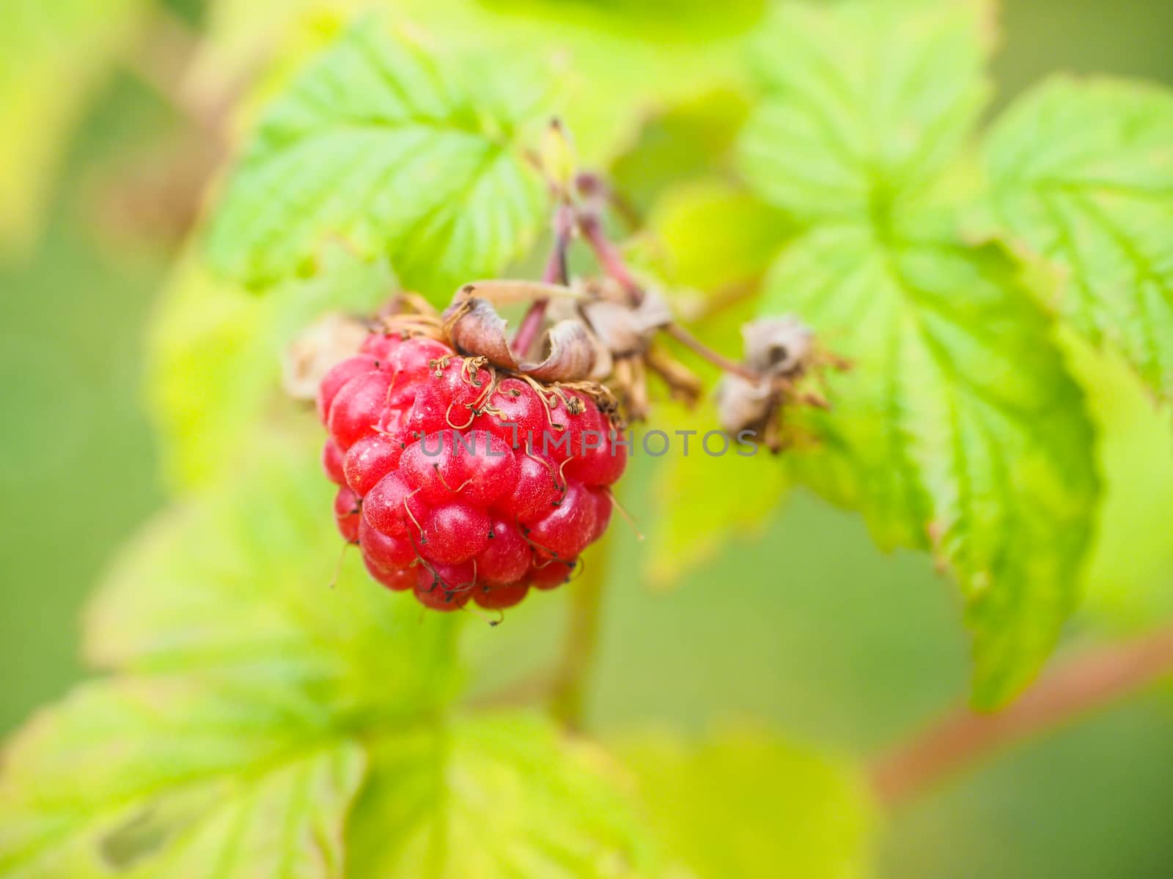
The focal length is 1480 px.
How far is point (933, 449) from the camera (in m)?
0.091
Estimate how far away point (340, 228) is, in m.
0.091
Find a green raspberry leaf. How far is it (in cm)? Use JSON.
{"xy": [949, 427], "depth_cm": 9.1}
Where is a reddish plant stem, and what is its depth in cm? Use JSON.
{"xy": [548, 277], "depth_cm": 8.8}
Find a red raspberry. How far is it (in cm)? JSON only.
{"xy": [463, 474], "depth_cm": 8.0}
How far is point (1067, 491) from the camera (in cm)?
9.1
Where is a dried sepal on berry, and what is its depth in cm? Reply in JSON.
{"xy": [500, 353], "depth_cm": 8.2}
